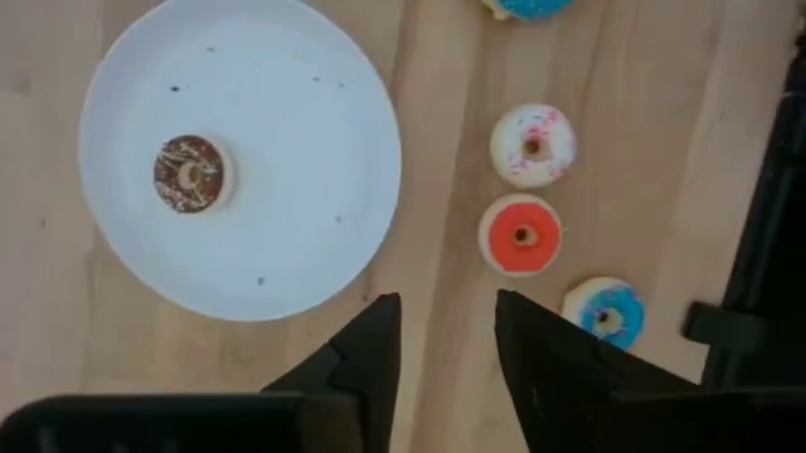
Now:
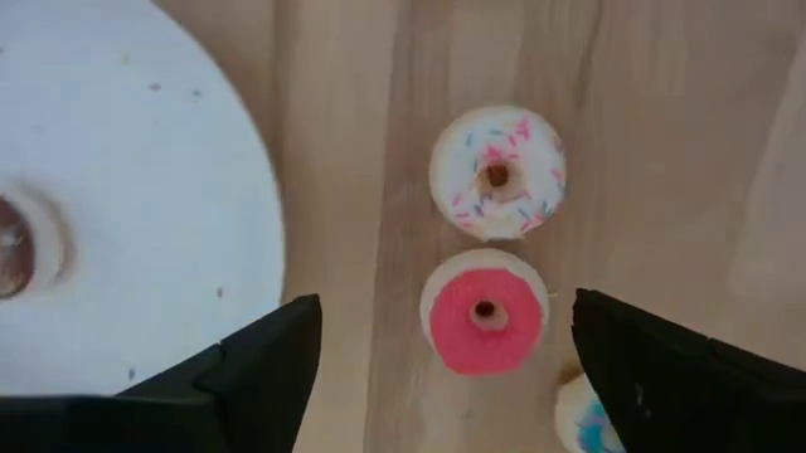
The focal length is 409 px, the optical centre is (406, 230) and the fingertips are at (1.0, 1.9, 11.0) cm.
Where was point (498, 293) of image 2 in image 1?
[532, 219]
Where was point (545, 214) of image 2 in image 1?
[564, 168]
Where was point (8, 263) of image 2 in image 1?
[207, 185]
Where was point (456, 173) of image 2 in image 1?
[510, 140]
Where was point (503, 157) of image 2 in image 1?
[538, 134]
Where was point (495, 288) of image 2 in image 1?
[530, 216]
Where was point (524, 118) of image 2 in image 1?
[553, 110]
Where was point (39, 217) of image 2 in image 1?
[226, 158]
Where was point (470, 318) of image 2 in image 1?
[513, 237]
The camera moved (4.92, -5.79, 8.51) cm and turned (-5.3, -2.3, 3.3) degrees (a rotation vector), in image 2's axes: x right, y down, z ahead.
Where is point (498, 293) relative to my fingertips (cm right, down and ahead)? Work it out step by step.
Match in image 1: (532, 219)
Lens distortion: small
Without the rotation = (532, 219) rotated by (5.3, 2.3, -3.3) degrees = (549, 173)
Disparity in y = 173 - 293 = -120 px
Pixels from centre = 173 - 230 = -57 px
Depth = (focal length * move down - pixels from centre * move ahead) / disparity = (409 * (-5.79) - (-57) * 8.51) / (-120) = (-2368.11 - (-485.07)) / (-120) = -1883.04 / (-120) = 15.7 cm
Right of the camera = (x - centre x) * depth / focal length = (498 - 406) * 15.7 / 409 = 3.5 cm
Down from the camera = (y - centre y) * depth / focal length = (293 - 230) * 15.7 / 409 = 2.4 cm
Offset = (right, down, depth) - fingertips = (3.5, 2.4, 15.7) - (1.0, 1.9, 11.0) = (2.5, 0.5, 4.7) cm
If I closed now, would that point be between the fingertips? no
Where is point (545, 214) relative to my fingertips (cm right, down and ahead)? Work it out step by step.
Match in image 1: (564, 168)
Lens distortion: small
Without the rotation = (564, 168) rotated by (5.3, 2.3, -3.3) degrees = (581, 117)
Disparity in y = 117 - 214 = -97 px
Pixels from centre = 117 - 230 = -113 px
Depth = (focal length * move down - pixels from centre * move ahead) / disparity = (409 * (-5.79) - (-113) * 8.51) / (-97) = (-2368.11 - (-961.63)) / (-97) = -1406.48 / (-97) = 14.5 cm
Right of the camera = (x - centre x) * depth / focal length = (545 - 406) * 14.5 / 409 = 4.9 cm
Down from the camera = (y - centre y) * depth / focal length = (214 - 230) * 14.5 / 409 = -0.6 cm
Offset = (right, down, depth) - fingertips = (4.9, -0.6, 14.5) - (1.0, 1.9, 11.0) = (3.9, -2.5, 3.5) cm
If I closed now, would that point be between the fingertips? no
